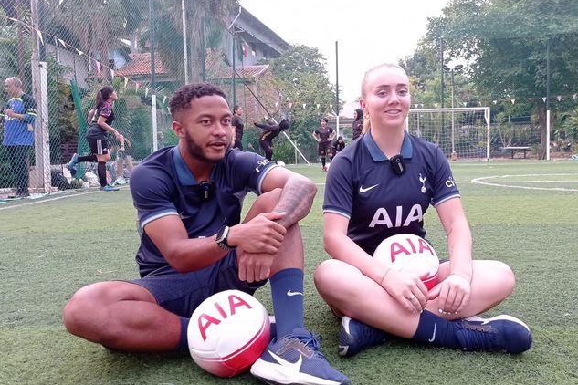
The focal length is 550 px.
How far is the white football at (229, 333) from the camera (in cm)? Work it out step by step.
Opposite edges: (229, 290), (229, 377)
Physical size ≈ 31.8 cm
Apparent size = 377 - 290 = 87 px
Distance from the camera = focal length × physical size / apparent size = 550 × 31.8 / 87 = 201.0 cm
